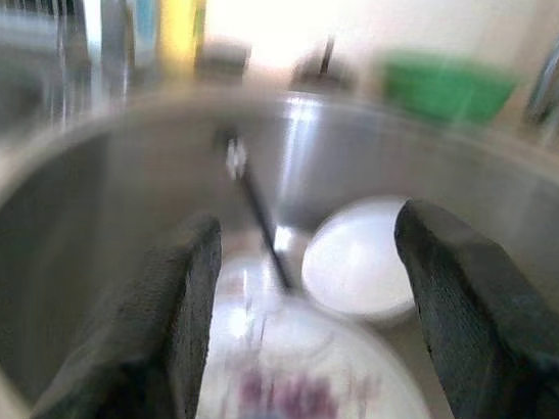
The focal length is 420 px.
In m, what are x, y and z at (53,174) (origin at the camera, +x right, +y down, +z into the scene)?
(-0.148, -0.023, 0.269)

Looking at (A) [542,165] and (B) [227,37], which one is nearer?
(A) [542,165]

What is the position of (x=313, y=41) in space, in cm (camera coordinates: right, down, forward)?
(3.9, -19.6, 47.6)

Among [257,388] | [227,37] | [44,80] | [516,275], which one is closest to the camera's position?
[516,275]

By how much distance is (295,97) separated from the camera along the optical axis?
0.42 m

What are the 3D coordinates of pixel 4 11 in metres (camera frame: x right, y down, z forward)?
(-0.281, -0.202, 0.411)

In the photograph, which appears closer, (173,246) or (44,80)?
(173,246)

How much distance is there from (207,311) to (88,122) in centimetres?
28.0

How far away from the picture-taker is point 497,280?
64 mm

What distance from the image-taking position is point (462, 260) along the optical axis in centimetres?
6.9

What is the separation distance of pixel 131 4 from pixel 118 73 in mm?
71

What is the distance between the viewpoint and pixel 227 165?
1.355 ft

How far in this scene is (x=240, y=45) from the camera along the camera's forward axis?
1.568 ft

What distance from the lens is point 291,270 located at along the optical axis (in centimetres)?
41.6

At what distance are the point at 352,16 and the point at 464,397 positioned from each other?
469mm

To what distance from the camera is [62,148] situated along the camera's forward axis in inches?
11.18

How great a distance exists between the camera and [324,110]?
41.4 cm

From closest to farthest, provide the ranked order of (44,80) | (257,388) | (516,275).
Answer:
(516,275) < (257,388) < (44,80)

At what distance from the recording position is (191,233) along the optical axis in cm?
8.1

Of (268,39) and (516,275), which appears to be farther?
(268,39)

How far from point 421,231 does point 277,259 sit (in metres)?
0.34

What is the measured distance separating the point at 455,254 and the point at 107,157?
1.019ft

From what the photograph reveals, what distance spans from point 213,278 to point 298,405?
0.788 ft
